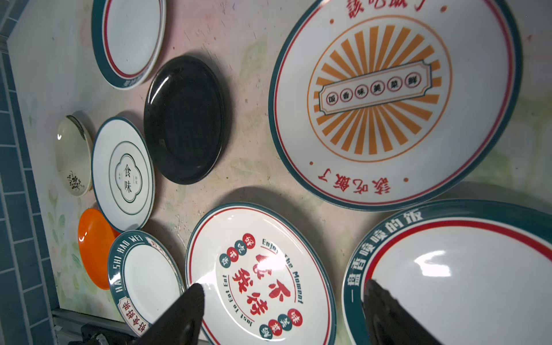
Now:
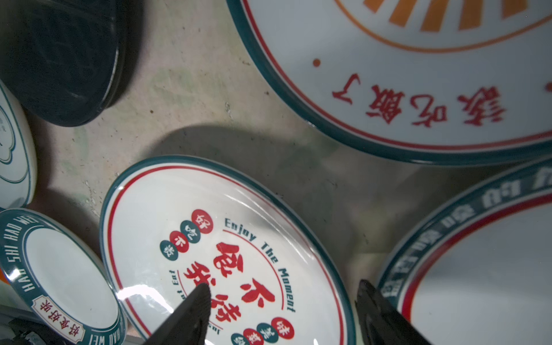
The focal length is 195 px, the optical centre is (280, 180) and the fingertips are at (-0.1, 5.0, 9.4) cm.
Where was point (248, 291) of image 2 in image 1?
[273, 289]
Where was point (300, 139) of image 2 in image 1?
[305, 196]
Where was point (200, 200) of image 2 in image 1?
[249, 227]
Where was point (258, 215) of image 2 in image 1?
[283, 237]
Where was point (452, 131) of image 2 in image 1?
[370, 196]
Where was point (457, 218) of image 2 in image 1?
[379, 237]
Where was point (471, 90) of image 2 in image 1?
[377, 178]
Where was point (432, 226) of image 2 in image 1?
[367, 241]
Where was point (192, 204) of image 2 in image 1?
[244, 230]
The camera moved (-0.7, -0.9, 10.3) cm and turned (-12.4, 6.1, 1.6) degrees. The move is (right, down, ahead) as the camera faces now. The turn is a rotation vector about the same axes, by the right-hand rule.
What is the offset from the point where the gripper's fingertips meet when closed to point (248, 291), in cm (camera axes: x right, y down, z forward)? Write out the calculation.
In image 1: (273, 289)
Lens distortion: small
Without the rotation = (273, 289) rotated by (12.4, -6.1, -1.6) degrees = (256, 240)
Disparity in y = 240 - 291 = -51 px
Pixels from centre = 240 - 180 = 60 px
Depth = (focal length * move down - pixels from centre * move ahead) / disparity = (195 * (-0.9) - 60 * 10.3) / (-51) = (-175.5 - 618) / (-51) = -793.5 / (-51) = 15.6 cm
Right of the camera: about -2.6 cm
Down from the camera: about 8.3 cm
From the fingertips = (right, down, depth) - fingertips = (-2.6, 8.3, 15.6) - (-0.1, 5.0, 9.4) = (-2.5, 3.3, 6.2) cm
Would the fingertips close on that exact spot? no
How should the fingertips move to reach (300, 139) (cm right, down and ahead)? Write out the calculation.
In image 1: (305, 196)
Lens distortion: small
Without the rotation = (305, 196) rotated by (12.4, -6.1, -1.6) degrees = (284, 153)
Disparity in x = 284 - 300 = -16 px
Pixels from centre = 284 - 280 = 4 px
Depth = (focal length * move right - pixels from centre * move ahead) / disparity = (195 * (-0.7) - 4 * 10.3) / (-16) = (-136.5 - 41.2) / (-16) = -177.7 / (-16) = 11.1 cm
Right of the camera = (x - centre x) * depth / focal length = (300 - 280) * 11.1 / 195 = 1.1 cm
Down from the camera = (y - centre y) * depth / focal length = (139 - 180) * 11.1 / 195 = -2.3 cm
From the fingertips = (right, down, depth) - fingertips = (1.1, -2.3, 11.1) - (-0.1, 5.0, 9.4) = (1.2, -7.3, 1.7) cm
Would the fingertips close on that exact spot? no
